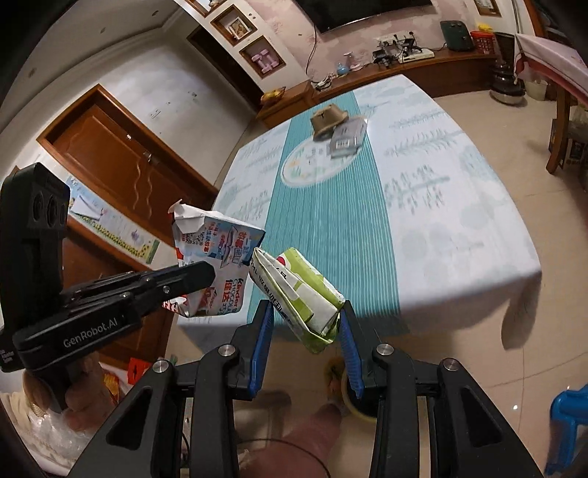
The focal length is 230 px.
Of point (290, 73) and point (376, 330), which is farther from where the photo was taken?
point (290, 73)

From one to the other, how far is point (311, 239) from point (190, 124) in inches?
108.51

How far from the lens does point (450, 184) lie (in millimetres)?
253

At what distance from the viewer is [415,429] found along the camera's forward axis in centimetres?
4.2

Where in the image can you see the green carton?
(301, 291)

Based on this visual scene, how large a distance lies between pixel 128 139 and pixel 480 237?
2.699 meters

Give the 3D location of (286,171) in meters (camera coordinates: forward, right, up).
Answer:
(0.484, -0.040, 0.180)

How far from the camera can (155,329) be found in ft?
5.584

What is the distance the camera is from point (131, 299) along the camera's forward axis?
0.303ft

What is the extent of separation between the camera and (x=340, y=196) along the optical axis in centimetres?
35.3

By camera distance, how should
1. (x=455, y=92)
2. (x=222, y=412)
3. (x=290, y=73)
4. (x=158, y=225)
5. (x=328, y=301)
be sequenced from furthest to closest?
(x=158, y=225), (x=290, y=73), (x=455, y=92), (x=328, y=301), (x=222, y=412)

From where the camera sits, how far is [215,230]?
15.7 cm

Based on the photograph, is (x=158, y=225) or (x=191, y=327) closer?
(x=191, y=327)

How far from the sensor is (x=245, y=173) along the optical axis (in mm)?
604

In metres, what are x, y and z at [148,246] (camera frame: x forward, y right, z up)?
(1.657, -1.370, 0.056)

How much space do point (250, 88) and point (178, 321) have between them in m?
3.661

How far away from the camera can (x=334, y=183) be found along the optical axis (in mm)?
377

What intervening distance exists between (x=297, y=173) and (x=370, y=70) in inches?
67.40
